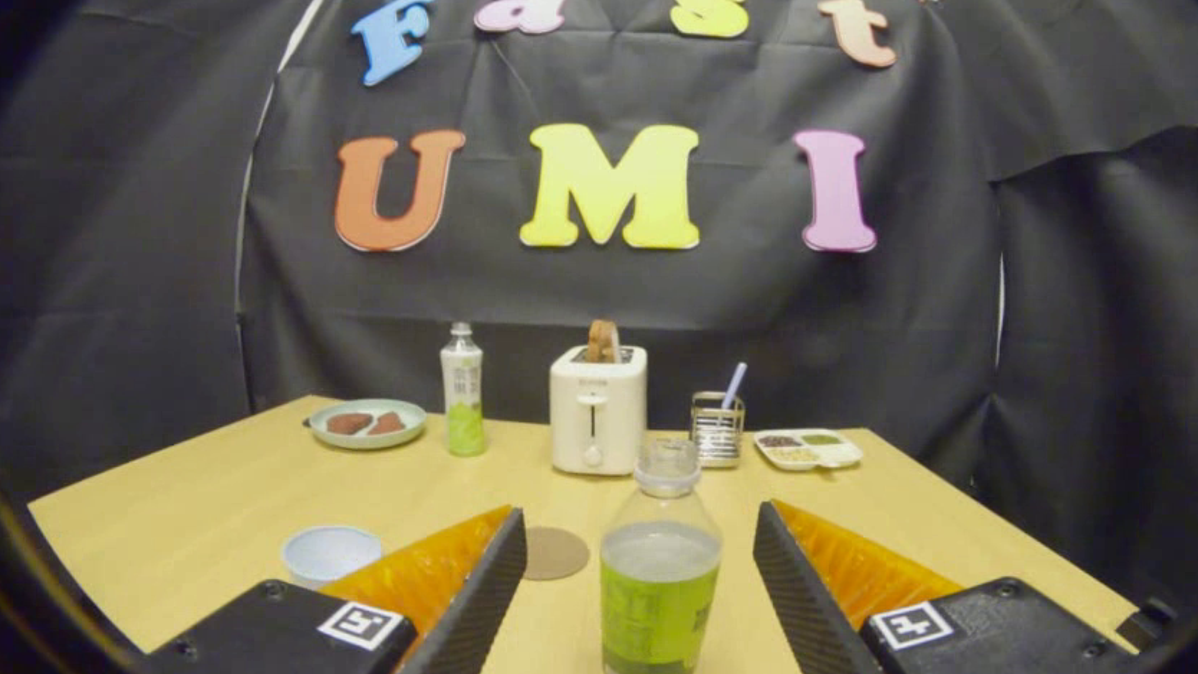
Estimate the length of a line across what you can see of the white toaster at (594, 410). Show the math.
Physical size ~ 12.4 cm
Edge pixels: (550, 410), (645, 410)
Apparent size = 645 - 550 = 95 px
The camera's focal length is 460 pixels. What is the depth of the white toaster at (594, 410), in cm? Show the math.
Depth = focal length * physical size / apparent size = 460 * 12.4 / 95 = 60.0 cm
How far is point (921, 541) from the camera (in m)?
0.379
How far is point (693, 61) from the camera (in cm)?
88.7
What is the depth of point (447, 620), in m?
0.075
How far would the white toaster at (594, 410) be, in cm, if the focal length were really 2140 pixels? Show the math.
Depth = focal length * physical size / apparent size = 2140 * 12.4 / 95 = 279.3 cm
